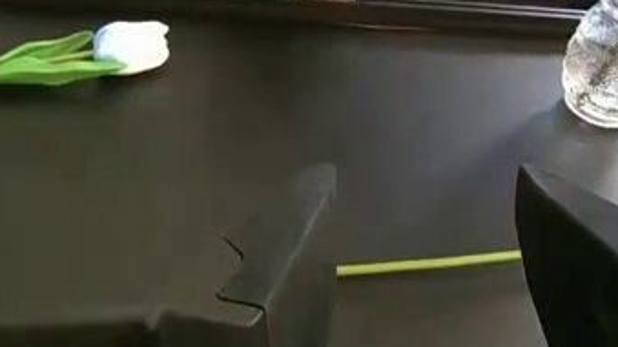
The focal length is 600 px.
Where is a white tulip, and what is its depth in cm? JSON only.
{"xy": [130, 42], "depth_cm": 38.0}
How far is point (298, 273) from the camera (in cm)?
6.9
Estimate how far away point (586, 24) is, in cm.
41.3
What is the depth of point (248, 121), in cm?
37.4
